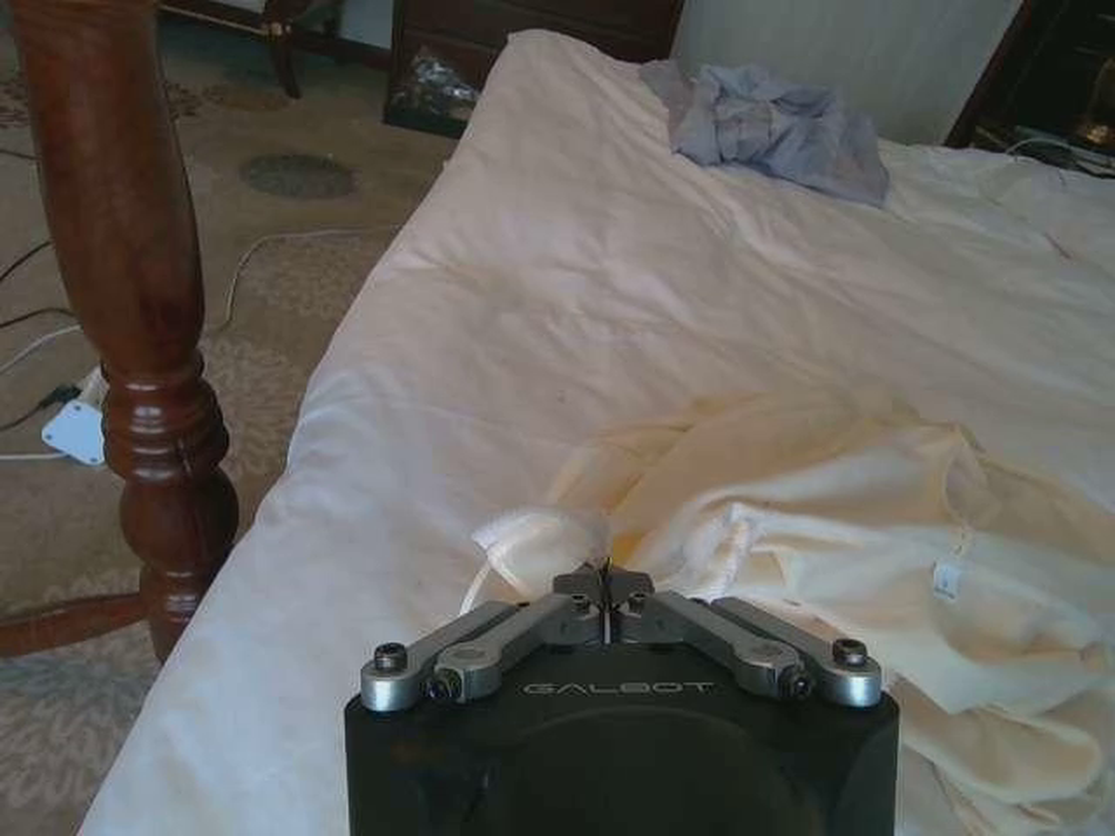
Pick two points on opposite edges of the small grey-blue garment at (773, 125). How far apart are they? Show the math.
True size ≈ 43.6 cm
Edges: (660, 99), (877, 149)
Size in pixels = √((877 − 660)² + (149 − 99)²) = 223 px
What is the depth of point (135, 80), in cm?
43.7
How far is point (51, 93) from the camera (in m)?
0.422
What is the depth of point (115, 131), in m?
0.446
